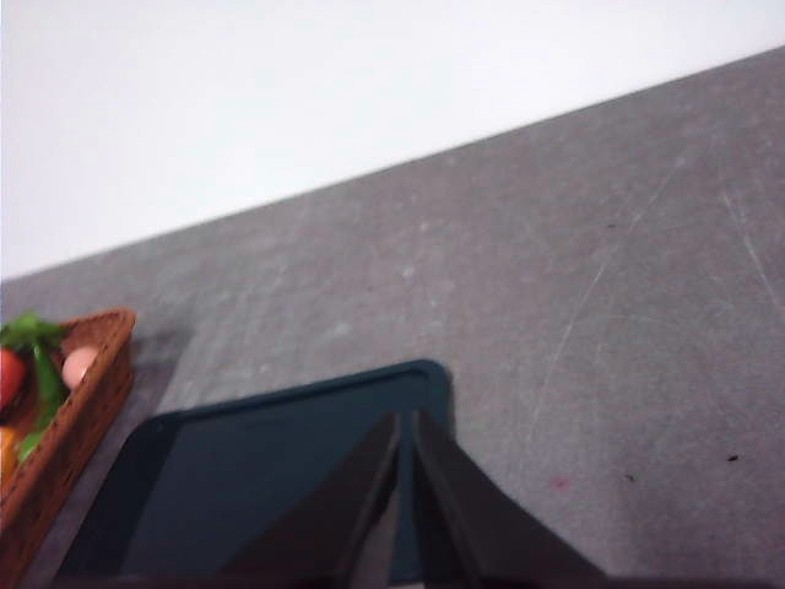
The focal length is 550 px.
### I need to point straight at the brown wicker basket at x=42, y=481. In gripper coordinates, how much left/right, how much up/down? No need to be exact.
0.25 metres left, 0.19 metres down.

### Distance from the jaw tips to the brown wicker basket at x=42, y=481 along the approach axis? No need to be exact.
About 0.21 metres.

